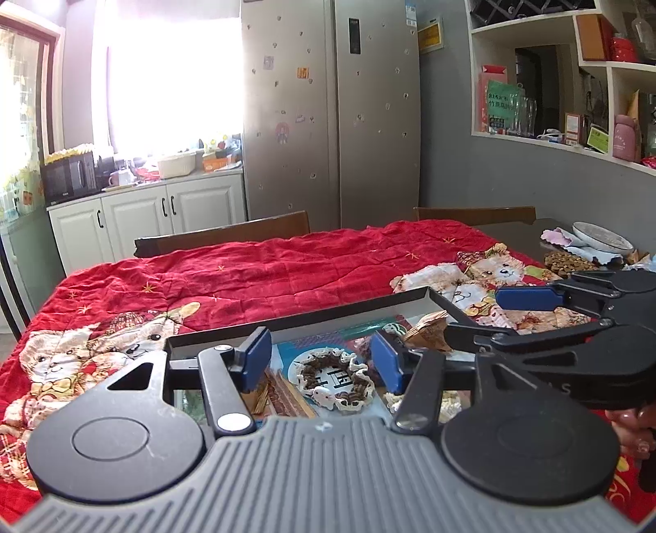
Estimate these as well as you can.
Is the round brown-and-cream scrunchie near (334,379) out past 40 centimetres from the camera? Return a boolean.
False
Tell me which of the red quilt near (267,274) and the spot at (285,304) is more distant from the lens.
The red quilt near (267,274)
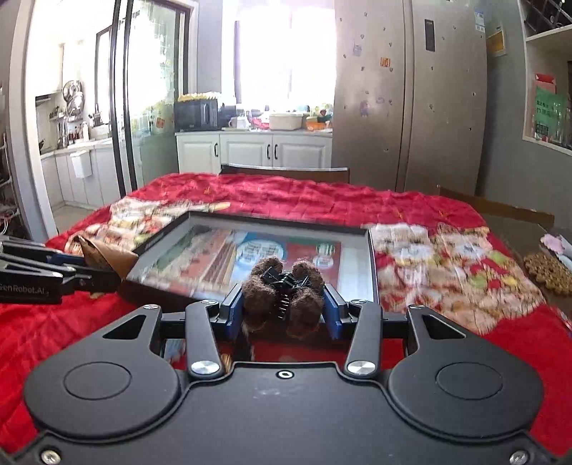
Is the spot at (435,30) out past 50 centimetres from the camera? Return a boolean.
True
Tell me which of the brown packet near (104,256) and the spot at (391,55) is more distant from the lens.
The spot at (391,55)
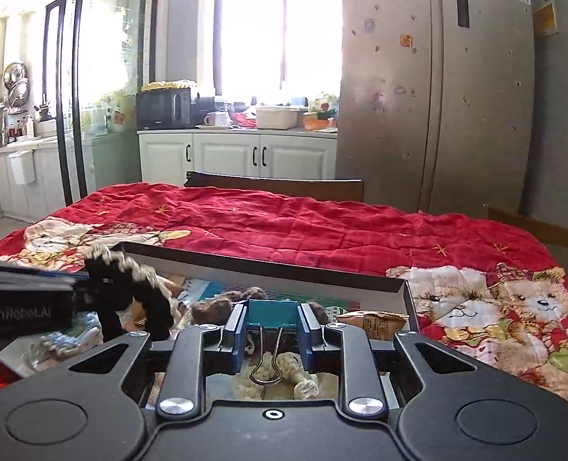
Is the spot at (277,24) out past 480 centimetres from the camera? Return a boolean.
False
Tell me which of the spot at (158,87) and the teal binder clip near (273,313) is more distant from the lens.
The spot at (158,87)
